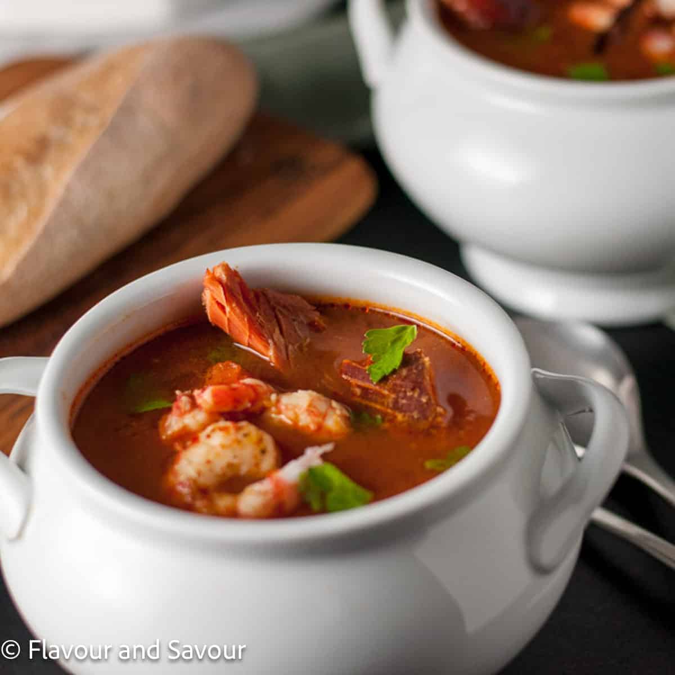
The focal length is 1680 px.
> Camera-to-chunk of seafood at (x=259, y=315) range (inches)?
16.5 inches
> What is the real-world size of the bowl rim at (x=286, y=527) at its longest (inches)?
4.3 inches
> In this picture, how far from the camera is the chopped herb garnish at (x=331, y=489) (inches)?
14.6 inches
